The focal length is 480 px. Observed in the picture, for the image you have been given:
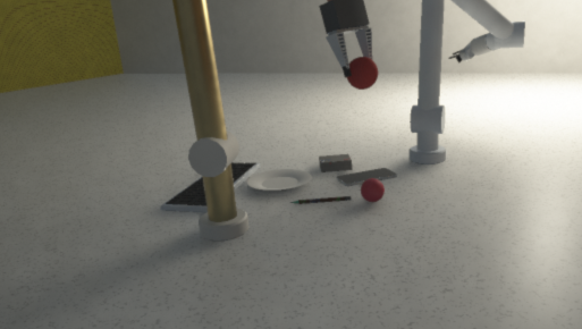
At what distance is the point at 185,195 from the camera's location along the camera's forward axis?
4.052 ft

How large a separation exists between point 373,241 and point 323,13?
442 millimetres

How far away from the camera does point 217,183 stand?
98.2 centimetres

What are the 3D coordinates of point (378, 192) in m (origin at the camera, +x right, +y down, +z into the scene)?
(0.203, 0.065, 1.108)

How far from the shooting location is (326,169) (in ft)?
4.54

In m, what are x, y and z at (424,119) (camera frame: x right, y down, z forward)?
(0.381, -0.127, 1.356)

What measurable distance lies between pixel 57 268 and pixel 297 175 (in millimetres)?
641

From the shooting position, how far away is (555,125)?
1704mm

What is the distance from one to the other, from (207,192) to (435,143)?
715 millimetres

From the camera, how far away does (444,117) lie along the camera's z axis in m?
1.38

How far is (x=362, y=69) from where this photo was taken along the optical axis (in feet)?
2.83

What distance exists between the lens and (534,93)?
2.33 m

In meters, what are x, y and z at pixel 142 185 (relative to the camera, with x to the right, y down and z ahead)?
(-0.425, 0.061, 1.398)

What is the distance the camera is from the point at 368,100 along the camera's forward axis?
2.47 metres

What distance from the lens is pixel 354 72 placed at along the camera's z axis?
869 millimetres

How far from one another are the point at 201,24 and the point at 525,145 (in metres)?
1.10
